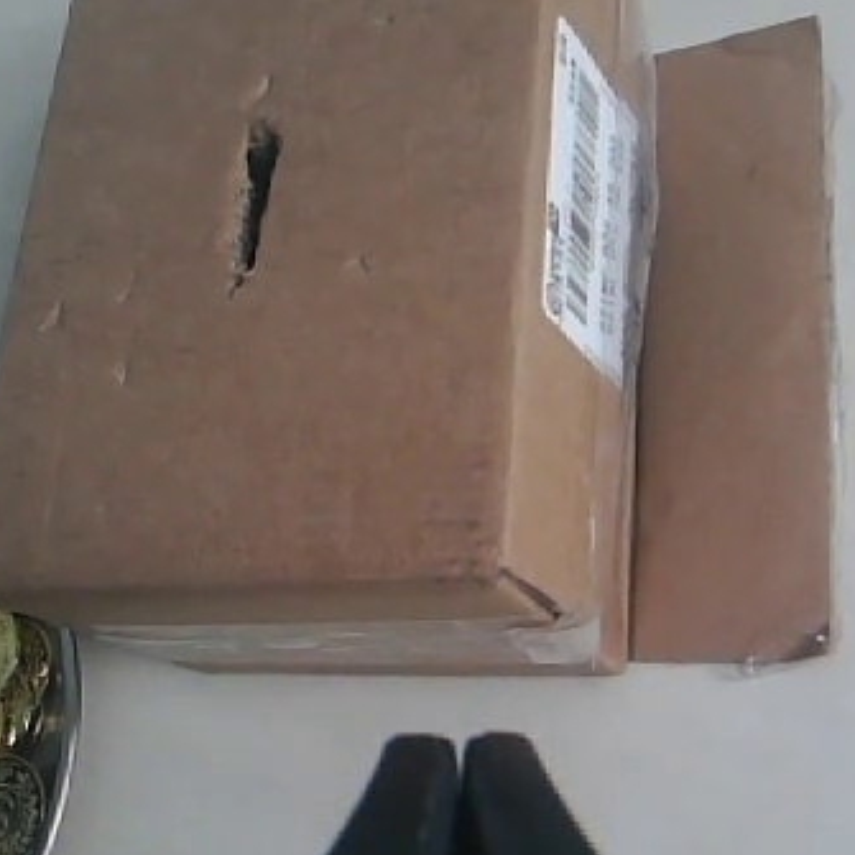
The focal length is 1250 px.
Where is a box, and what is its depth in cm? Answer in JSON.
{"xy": [307, 424], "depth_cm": 26.2}
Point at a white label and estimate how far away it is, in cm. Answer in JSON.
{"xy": [595, 131], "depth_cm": 29.8}
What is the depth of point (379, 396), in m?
0.26
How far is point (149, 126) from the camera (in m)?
0.31
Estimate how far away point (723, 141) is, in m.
0.37
